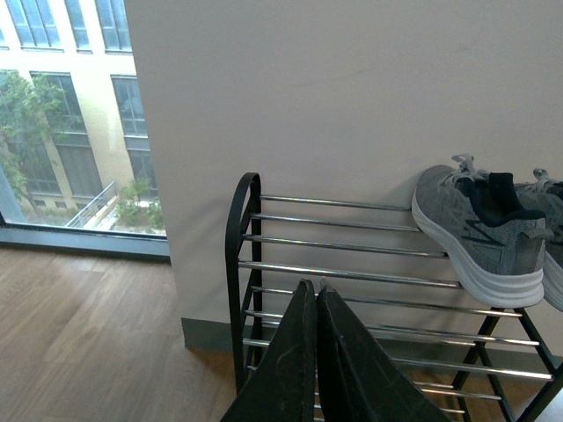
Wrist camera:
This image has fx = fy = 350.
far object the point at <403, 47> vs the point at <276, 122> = point at <276, 122>
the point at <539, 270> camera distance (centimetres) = 33.1
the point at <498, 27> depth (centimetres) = 43.7
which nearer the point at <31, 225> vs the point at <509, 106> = point at <509, 106>
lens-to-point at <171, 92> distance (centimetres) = 53.5
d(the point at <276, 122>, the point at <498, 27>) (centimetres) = 31.1
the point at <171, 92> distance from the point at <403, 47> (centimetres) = 34.0
